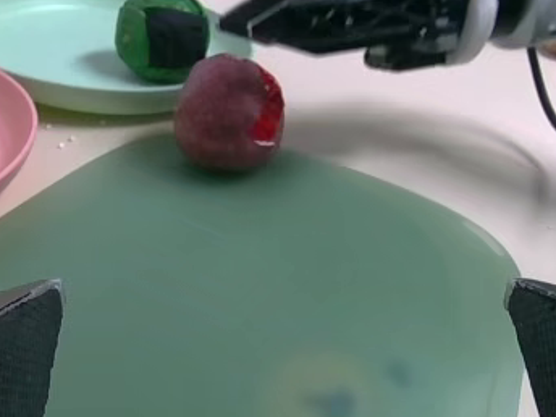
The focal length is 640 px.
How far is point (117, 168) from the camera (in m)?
0.32
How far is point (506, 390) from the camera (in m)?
0.23
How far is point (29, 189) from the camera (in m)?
0.30
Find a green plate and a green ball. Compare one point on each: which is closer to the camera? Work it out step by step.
Green plate: pixel (46, 33), depth ≈ 44.6 cm
Green ball: pixel (160, 25), depth ≈ 38.7 cm
Comparison: 38.7 < 44.6
Closer to the camera: green ball
